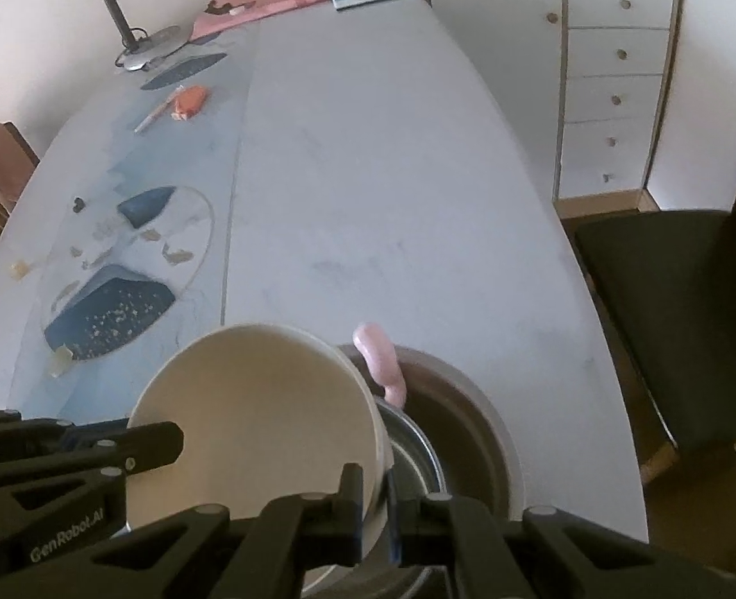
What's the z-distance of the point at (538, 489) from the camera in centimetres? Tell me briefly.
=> 27 centimeters.
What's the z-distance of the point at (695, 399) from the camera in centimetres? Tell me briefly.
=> 56 centimeters.
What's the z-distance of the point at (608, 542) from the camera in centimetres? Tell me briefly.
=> 7 centimeters.
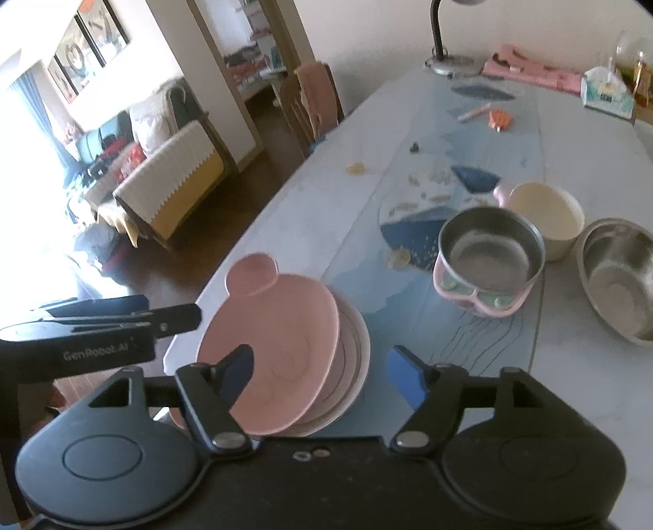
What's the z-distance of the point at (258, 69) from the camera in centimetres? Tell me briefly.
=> 320 centimeters.
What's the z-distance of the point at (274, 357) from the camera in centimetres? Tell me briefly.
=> 35 centimeters.
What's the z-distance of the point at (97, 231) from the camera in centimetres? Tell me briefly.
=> 194 centimeters.
